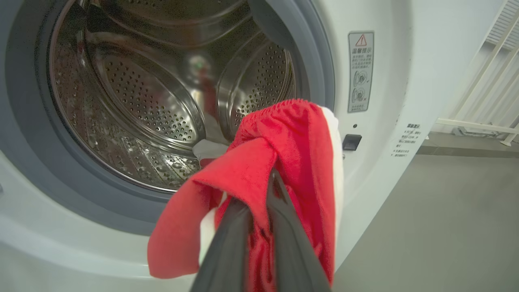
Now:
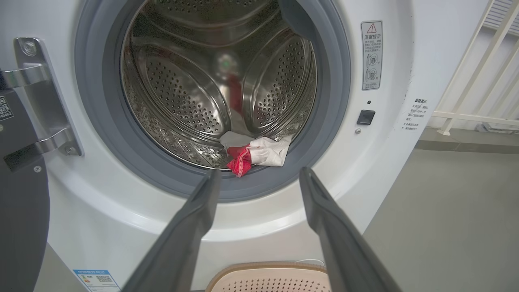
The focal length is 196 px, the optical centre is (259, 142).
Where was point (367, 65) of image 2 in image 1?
[355, 83]
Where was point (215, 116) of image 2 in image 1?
[187, 122]
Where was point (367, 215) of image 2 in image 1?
[349, 242]
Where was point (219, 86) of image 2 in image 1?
[191, 90]
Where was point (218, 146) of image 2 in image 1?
[191, 155]
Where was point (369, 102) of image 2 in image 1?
[355, 126]
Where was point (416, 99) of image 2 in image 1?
[408, 125]
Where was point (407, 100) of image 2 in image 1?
[399, 126]
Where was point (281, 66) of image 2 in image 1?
[260, 70]
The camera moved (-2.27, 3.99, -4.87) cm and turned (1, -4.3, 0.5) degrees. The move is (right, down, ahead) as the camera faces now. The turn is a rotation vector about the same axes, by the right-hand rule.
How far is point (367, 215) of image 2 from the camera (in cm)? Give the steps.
In image 1: (349, 242)
Lens distortion: small
Without the rotation = (349, 242) rotated by (-1, 4.3, -0.5) degrees = (369, 249)
Parallax in y = 249 - 215 = 34 px
Pixels from centre = 249 - 142 = 107 px
Depth = (focal length × move down - pixels from centre × move ahead) / parallax = (196 × 3.99 - 107 × (-4.87)) / 34 = (782.04 - (-521.09)) / 34 = 1303.13 / 34 = 38.3 cm
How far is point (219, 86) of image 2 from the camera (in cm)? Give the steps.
In image 1: (191, 90)
Lens distortion: small
Without the rotation = (191, 90) rotated by (-1, 4.3, -0.5) degrees = (207, 95)
Parallax in x = 207 - 219 = -12 px
Pixels from centre = 207 - 259 = -52 px
Depth = (focal length × move right - pixels from centre × move ahead) / parallax = (196 × (-2.27) - (-52) × (-4.87)) / (-12) = (-444.92 - 253.24) / (-12) = -698.16 / (-12) = 58.2 cm
